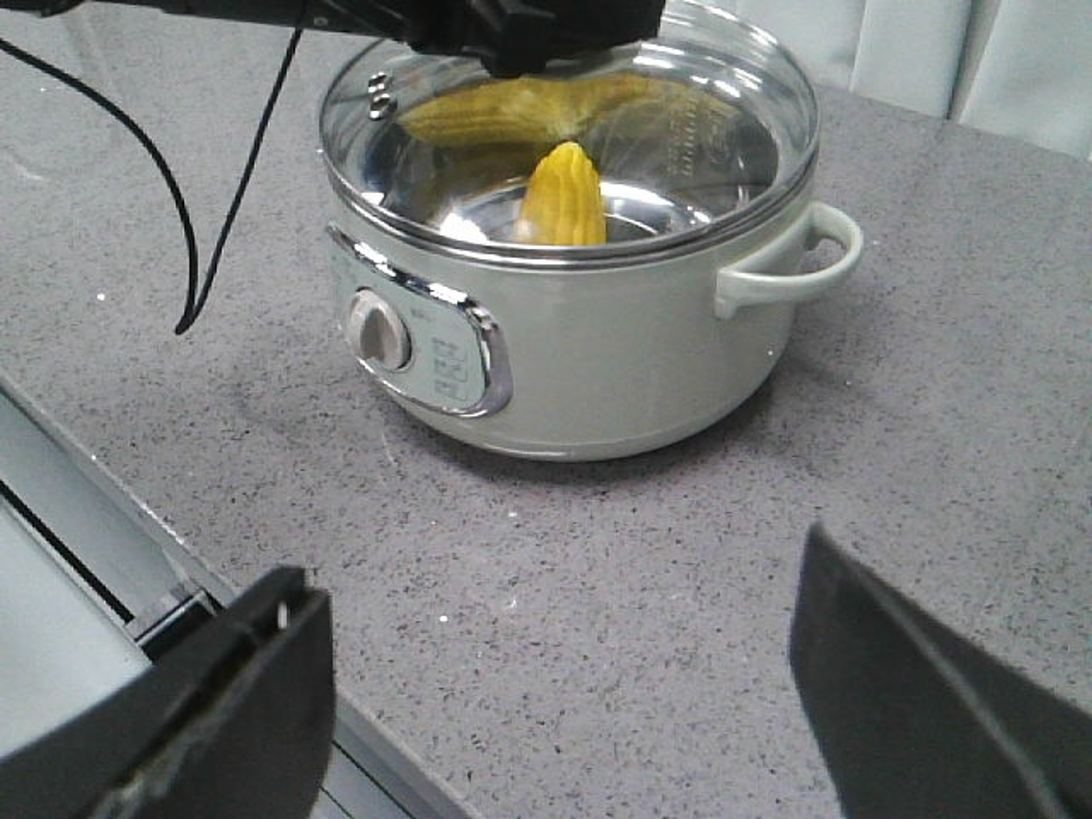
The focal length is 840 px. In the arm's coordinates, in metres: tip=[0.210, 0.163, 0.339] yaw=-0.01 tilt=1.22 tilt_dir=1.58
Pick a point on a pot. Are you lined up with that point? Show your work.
Pot: at (611, 348)
Where the gripper would land if it went straight down: below the picture
Error right in the picture ~ 0.020 m
Error up in the picture ~ 0.213 m
Picture right, in the arm's axes = (cos(yaw), sin(yaw)) = (cos(-0.01), sin(-0.01)) = (1.000, -0.010)
Picture up, in the arm's axes = (-sin(yaw), cos(yaw)) = (0.010, 1.000)
Move = error right * picture right + error up * picture up = 0.020 * (1.000, -0.010) + 0.213 * (0.010, 1.000) = (0.022, 0.213) m
Target = tip + move = (0.210, 0.163) + (0.022, 0.213) = (0.232, 0.376) m
Length of the move = sqrt(0.022**2 + 0.213**2) = 0.214 m
Lined up (within 0.02 m)? 0.214 >= 0.02, so no
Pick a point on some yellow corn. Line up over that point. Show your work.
Yellow corn: at (563, 203)
Where the gripper would land if it went straight down: below the picture
Error right in the picture ~ 0.002 m
Error up in the picture ~ 0.325 m
Picture right, in the arm's axes = (cos(yaw), sin(yaw)) = (cos(-0.01), sin(-0.01)) = (1.000, -0.010)
Picture up, in the arm's axes = (-sin(yaw), cos(yaw)) = (0.010, 1.000)
Move = error right * picture right + error up * picture up = 0.002 * (1.000, -0.010) + 0.325 * (0.010, 1.000) = (0.005, 0.325) m
Target = tip + move = (0.210, 0.163) + (0.005, 0.325) = (0.215, 0.488) m
Length of the move = sqrt(0.005**2 + 0.325**2) = 0.325 m
Lined up already (within 0.02 m)? 0.325 >= 0.02, so no
